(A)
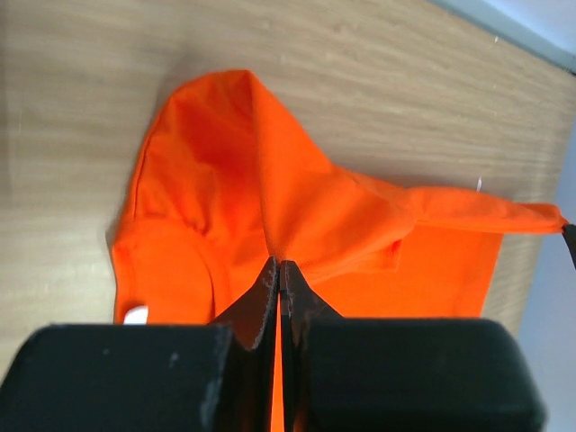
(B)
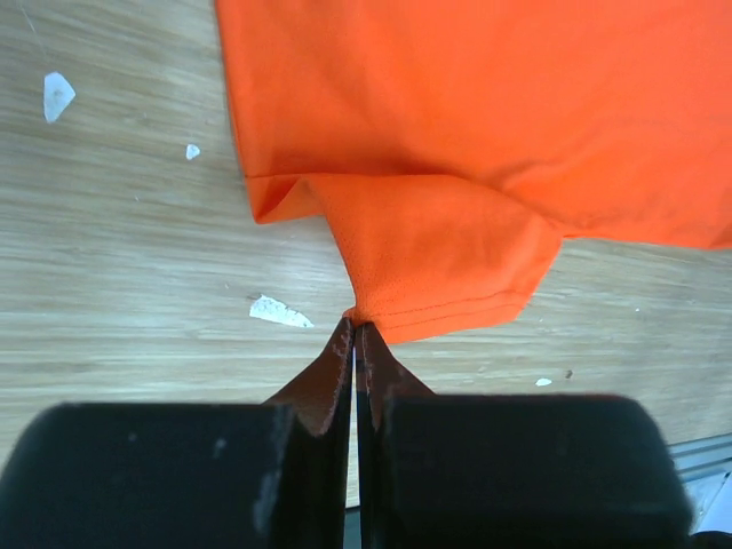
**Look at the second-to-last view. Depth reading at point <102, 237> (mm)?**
Estimated at 227 millimetres.

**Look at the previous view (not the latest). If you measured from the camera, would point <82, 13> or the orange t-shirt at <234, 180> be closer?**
Point <82, 13>, by the look of it.

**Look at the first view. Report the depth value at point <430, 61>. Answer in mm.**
Point <430, 61> sits about 371 millimetres away.

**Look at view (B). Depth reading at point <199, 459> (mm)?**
32 millimetres.

